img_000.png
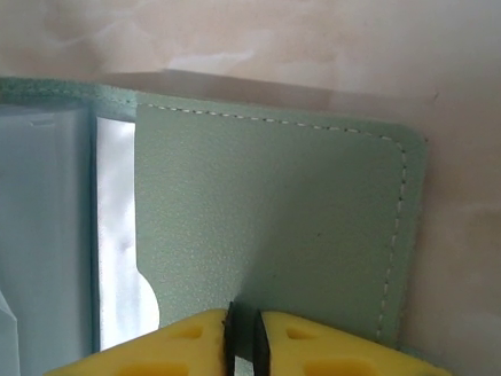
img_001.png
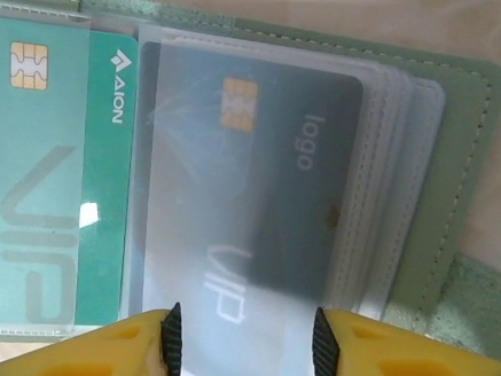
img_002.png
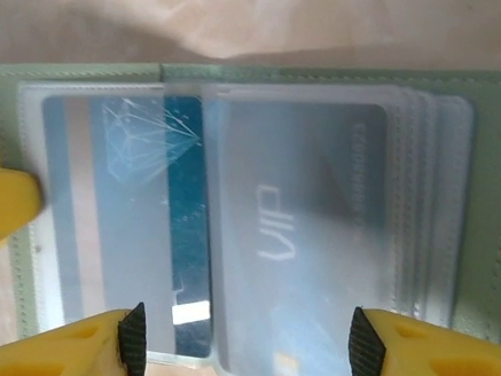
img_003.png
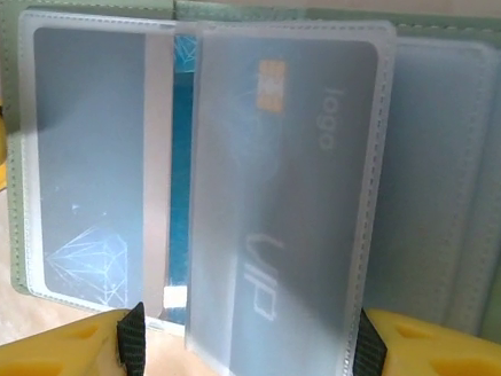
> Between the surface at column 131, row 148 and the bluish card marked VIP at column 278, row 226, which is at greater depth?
surface at column 131, row 148
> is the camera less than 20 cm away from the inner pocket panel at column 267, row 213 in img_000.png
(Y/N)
Y.
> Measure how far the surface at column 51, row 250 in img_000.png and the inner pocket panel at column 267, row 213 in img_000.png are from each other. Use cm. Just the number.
5.5
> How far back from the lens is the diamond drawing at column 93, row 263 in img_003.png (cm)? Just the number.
14.7
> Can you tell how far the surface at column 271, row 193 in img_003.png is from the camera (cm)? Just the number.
10.2
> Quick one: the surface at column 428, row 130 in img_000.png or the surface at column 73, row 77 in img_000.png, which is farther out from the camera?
surface at column 73, row 77 in img_000.png
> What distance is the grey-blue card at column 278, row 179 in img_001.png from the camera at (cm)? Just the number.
10.0
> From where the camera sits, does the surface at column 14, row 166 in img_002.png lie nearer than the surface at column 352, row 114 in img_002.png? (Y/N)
N.
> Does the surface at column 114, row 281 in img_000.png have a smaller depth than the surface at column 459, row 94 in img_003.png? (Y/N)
N.
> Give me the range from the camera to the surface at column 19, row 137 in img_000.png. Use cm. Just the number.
9.5
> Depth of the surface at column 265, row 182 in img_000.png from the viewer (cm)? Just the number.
8.7
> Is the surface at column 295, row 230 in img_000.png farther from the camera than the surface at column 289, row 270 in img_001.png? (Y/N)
N.
